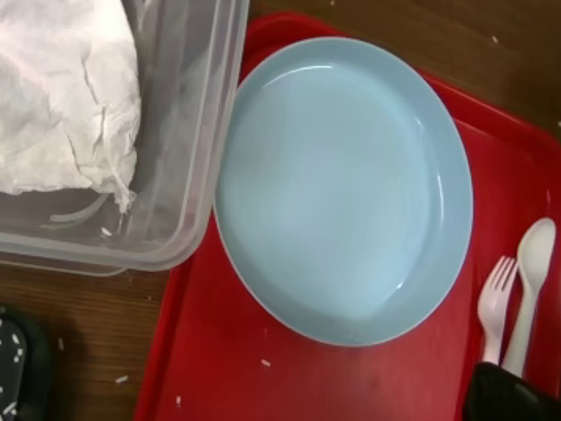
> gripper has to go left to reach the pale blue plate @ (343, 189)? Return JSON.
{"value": false}
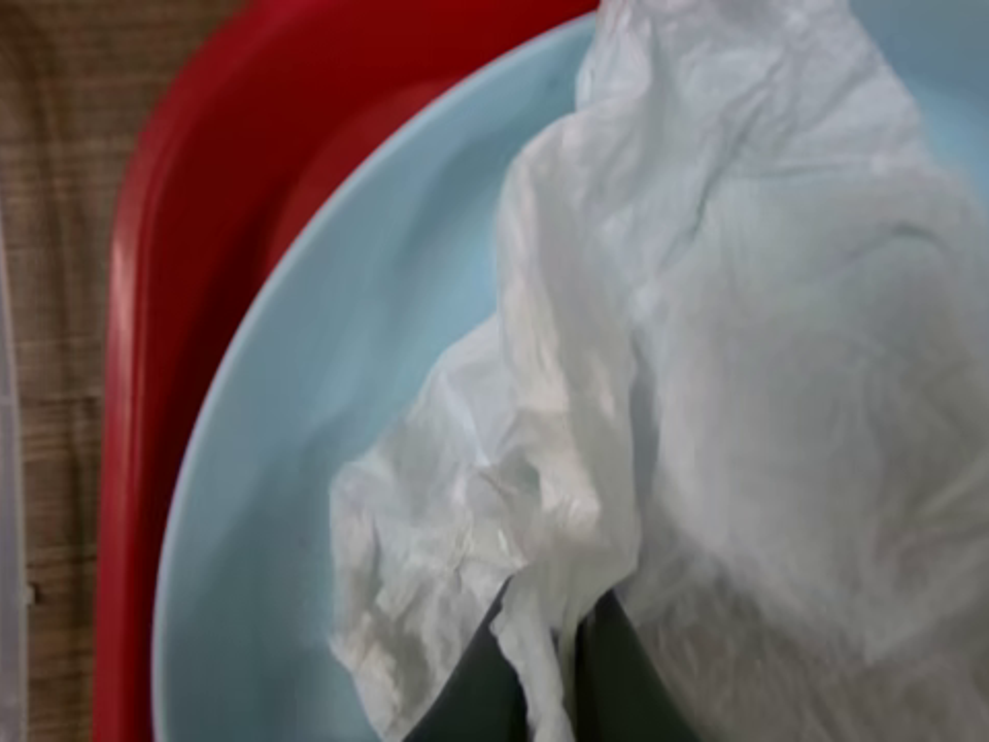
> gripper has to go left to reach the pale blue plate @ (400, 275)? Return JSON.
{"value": true}
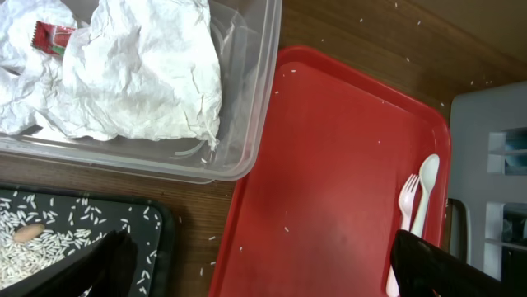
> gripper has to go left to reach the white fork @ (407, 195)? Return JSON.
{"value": false}
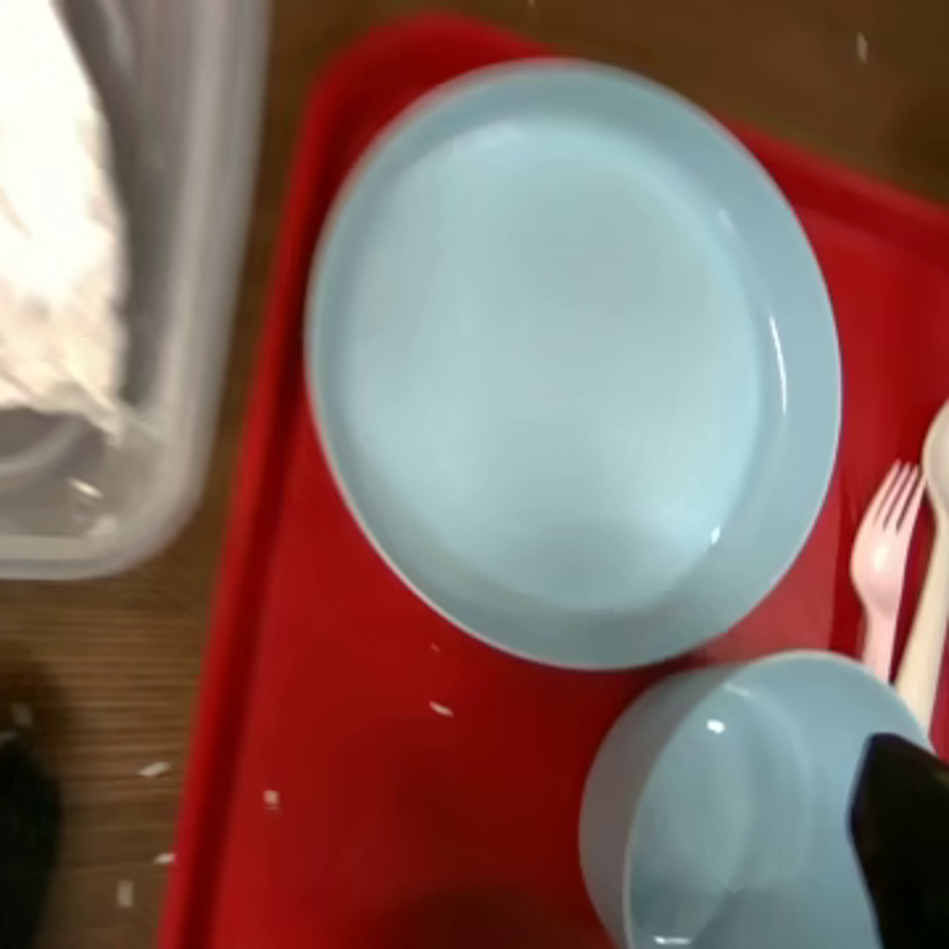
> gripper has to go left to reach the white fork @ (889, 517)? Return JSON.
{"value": false}
